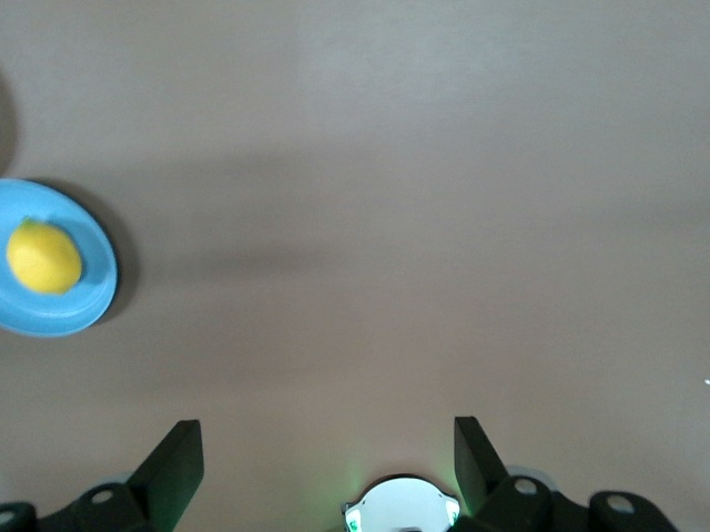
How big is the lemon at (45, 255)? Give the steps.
Physical size ≈ 7.0 cm
Edges: (20, 281), (67, 234)
Size in the image = sqrt((67 - 20)^2 + (281 - 234)^2) = 66 px
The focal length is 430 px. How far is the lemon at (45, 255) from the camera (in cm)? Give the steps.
Distance = focal length * physical size / size in the image = 430 * 7.0 / 66 = 45.6 cm
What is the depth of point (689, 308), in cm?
59.6
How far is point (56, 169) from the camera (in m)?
0.491
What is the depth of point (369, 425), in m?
0.649
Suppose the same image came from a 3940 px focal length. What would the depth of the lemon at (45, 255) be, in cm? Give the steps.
Distance = focal length * physical size / size in the image = 3940 * 7.0 / 66 = 417.9 cm
